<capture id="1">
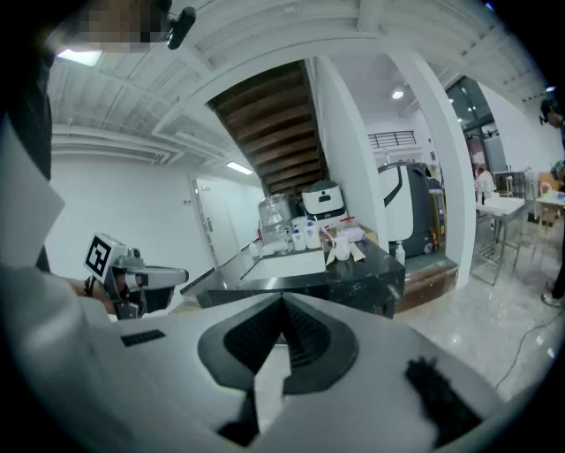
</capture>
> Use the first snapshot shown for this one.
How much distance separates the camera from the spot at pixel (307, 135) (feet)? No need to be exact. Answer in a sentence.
From the lens, the spot at pixel (307, 135) is about 6 ft away.
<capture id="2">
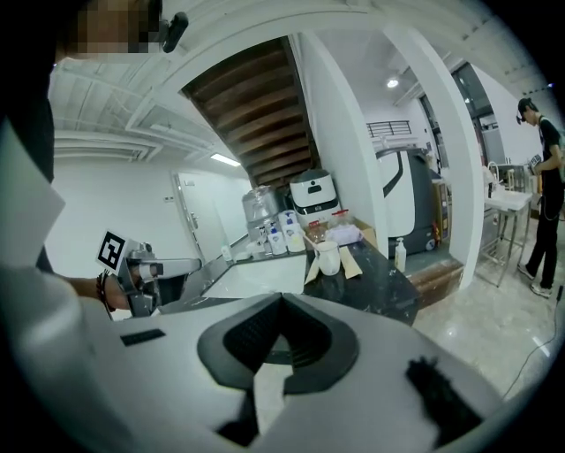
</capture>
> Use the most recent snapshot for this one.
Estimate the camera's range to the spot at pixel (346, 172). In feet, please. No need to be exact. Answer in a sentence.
The distance from the camera to the spot at pixel (346, 172) is 4 ft.
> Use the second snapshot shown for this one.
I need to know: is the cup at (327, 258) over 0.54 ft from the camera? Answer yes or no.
yes
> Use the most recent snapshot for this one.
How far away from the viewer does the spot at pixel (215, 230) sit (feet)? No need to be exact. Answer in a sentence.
From the look of it, the spot at pixel (215, 230) is 10 ft from the camera.
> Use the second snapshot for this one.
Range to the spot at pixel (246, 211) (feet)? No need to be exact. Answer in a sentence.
The distance between the lens and the spot at pixel (246, 211) is 6 ft.
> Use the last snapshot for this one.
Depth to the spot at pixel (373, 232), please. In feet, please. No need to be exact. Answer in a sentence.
From the look of it, the spot at pixel (373, 232) is 3 ft from the camera.
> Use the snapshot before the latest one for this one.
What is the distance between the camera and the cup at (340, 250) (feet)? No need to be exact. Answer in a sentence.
The distance between the camera and the cup at (340, 250) comes out to 2 ft.
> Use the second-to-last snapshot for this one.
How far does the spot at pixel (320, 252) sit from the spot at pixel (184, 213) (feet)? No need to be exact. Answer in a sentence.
Going straight from the spot at pixel (184, 213) to the spot at pixel (320, 252) covers 8 ft.
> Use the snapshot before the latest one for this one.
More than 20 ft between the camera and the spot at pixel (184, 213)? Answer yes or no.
no
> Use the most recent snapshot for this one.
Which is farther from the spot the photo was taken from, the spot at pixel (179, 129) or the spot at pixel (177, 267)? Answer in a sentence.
Of the spot at pixel (179, 129) and the spot at pixel (177, 267), the more distant from the viewpoint is the spot at pixel (179, 129).
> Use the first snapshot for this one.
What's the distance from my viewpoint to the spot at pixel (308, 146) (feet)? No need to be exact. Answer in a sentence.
Looking through the camera, the spot at pixel (308, 146) is about 7 ft away.
